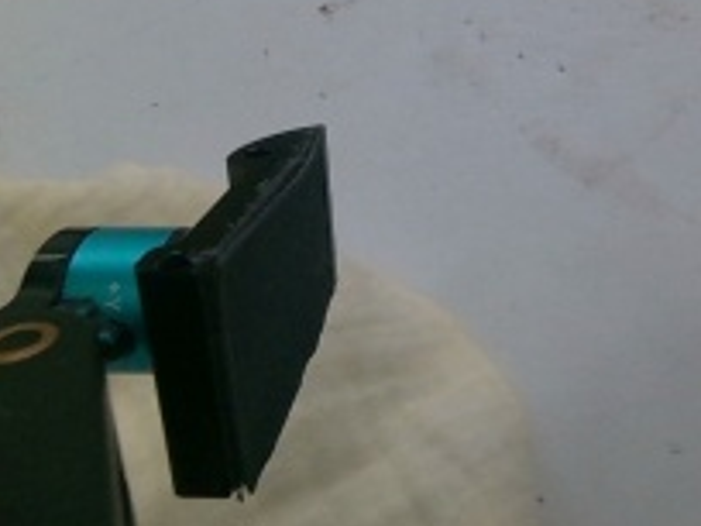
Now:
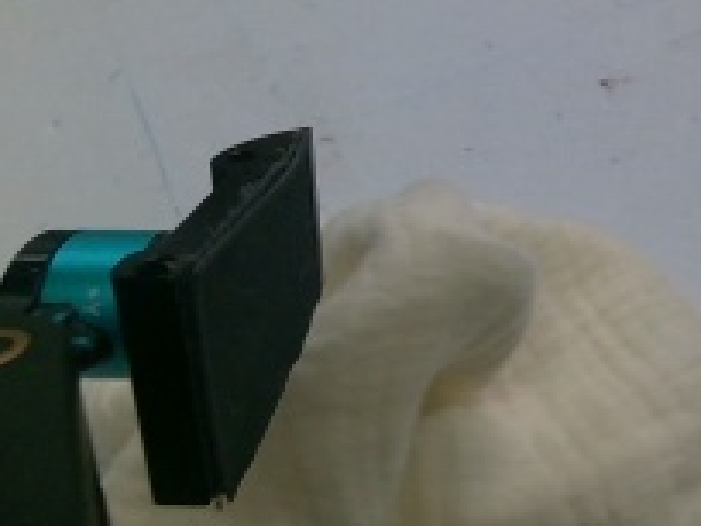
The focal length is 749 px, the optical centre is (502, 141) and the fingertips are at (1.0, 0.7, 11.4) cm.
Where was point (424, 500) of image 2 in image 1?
out of view
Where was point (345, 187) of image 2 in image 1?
[0, 166]
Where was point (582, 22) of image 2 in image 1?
out of view
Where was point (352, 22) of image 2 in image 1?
out of view
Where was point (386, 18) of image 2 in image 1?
out of view
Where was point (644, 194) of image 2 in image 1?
[352, 130]
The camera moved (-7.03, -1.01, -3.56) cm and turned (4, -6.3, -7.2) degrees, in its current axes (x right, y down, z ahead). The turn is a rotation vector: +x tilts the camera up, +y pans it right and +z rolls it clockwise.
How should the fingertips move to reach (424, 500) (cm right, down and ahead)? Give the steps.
In image 1: out of view, so can't triangulate
Depth: about 15.1 cm
Right of the camera = (x - centre x) * depth / focal length = (424 - 502) * 15.1 / 749 = -1.6 cm
Down from the camera = (y - centre y) * depth / focal length = (500 - 141) * 15.1 / 749 = 7.2 cm
From the fingertips = (right, down, depth) - fingertips = (-1.6, 7.2, 15.1) - (1.0, 0.7, 11.4) = (-2.6, 6.5, 3.7) cm
Would closing now pinch that exact spot? no
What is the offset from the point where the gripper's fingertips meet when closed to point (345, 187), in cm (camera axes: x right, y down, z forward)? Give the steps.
In image 1: (0, 166)
Lens distortion: small
Corrected for the turn = (0, 166) rotated by (-4, 6.3, 7.2) degrees = (108, 161)
Disparity in x = 108 - 345 = -237 px
Pixels from centre = 108 - 502 = -394 px
Depth = (focal length * move right - pixels from centre * move ahead) / disparity = (749 * (-7.03) - (-394) * (-3.56)) / (-237) = (-5265.47 - 1402.64) / (-237) = -6668.11 / (-237) = 28.1 cm
Right of the camera = (x - centre x) * depth / focal length = (345 - 502) * 28.1 / 749 = -5.9 cm
Down from the camera = (y - centre y) * depth / focal length = (187 - 141) * 28.1 / 749 = 1.7 cm
From the fingertips = (right, down, depth) - fingertips = (-5.9, 1.7, 28.1) - (1.0, 0.7, 11.4) = (-6.9, 1.0, 16.7) cm
Would closing now pinch that exact spot? no
